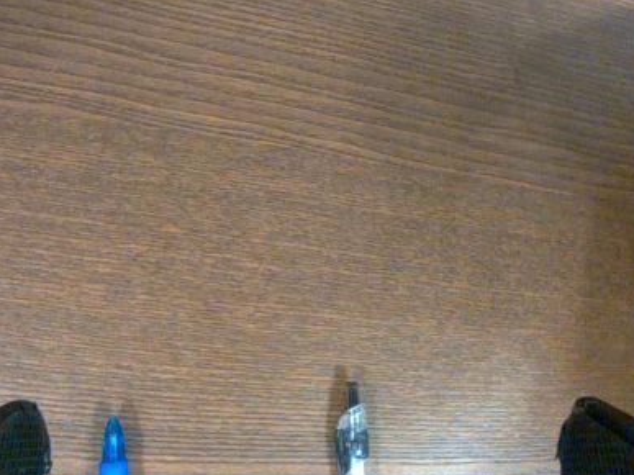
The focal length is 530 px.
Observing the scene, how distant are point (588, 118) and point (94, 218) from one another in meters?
0.249

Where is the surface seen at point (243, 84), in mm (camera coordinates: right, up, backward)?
(-34, 70, -243)

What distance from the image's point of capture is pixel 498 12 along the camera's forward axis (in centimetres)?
27.2

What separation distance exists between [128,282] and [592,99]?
9.82 inches

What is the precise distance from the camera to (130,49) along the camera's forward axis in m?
0.234

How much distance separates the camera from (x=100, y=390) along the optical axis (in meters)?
0.223

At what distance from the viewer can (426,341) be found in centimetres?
25.3

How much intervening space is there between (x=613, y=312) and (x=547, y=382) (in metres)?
0.052

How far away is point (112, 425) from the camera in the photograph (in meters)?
0.217

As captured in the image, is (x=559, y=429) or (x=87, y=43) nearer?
(x=87, y=43)

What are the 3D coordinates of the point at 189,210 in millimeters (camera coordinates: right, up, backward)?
(-56, 12, -235)

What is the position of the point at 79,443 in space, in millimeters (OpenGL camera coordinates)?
(-99, -86, -219)

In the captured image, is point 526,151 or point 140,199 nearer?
point 140,199

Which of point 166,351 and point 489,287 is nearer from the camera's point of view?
point 166,351

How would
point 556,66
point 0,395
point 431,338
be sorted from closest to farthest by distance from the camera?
1. point 0,395
2. point 431,338
3. point 556,66

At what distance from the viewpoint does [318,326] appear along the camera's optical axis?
24.3cm

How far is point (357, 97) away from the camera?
0.254 meters

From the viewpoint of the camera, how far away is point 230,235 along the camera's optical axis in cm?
23.8

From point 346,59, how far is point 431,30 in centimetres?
4.7

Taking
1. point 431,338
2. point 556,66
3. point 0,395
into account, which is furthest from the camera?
point 556,66

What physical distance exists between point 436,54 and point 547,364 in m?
0.164

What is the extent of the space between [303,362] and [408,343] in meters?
0.051

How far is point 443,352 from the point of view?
254 mm
